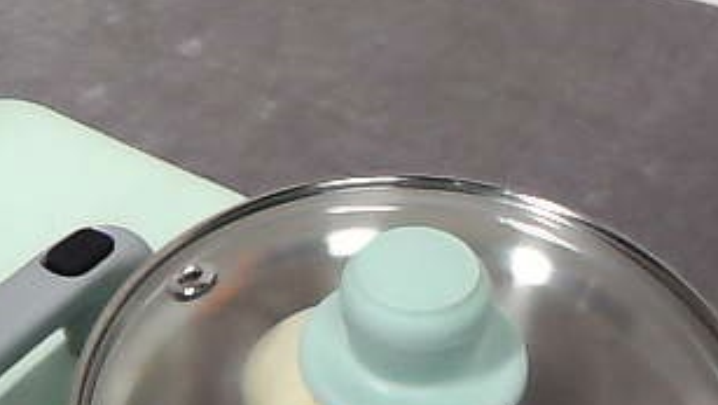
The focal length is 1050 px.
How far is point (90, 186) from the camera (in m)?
0.402
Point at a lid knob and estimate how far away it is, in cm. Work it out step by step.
Pixel: (412, 354)
Endpoints: (316, 396), (490, 300)
Size in the image = √((490 - 316)² + (396 - 300)²) = 199 px
True size ≈ 4.3 cm
Distance from the camera = focal length · true size / size in the image = 1050 · 4.3 / 199 = 22.7 cm
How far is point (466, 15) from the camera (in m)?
0.646
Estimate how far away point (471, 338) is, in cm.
21.7
